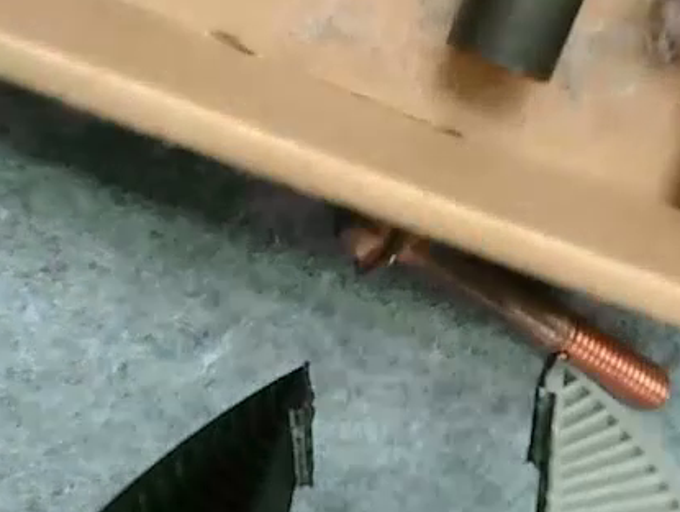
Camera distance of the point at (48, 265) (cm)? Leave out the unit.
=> 14.3
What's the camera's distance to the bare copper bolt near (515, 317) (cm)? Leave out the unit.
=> 13.6
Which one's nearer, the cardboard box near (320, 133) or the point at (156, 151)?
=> cardboard box near (320, 133)
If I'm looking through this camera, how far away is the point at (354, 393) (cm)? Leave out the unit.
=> 15.0
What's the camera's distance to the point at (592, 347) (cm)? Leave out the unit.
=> 13.8
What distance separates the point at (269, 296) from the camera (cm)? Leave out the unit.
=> 14.4
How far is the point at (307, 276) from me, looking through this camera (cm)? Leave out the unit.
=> 14.2
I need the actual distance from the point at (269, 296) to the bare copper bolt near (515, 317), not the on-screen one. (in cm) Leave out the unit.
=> 4.7
